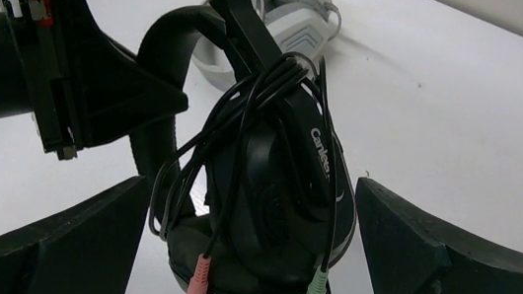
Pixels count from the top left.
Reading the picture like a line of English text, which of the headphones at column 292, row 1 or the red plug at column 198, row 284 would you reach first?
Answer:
the red plug
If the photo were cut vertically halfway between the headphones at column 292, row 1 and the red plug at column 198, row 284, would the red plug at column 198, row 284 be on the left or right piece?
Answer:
left
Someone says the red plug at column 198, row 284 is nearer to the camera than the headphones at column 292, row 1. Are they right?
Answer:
yes
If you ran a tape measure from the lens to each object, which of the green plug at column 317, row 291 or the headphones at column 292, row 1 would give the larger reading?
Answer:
the headphones
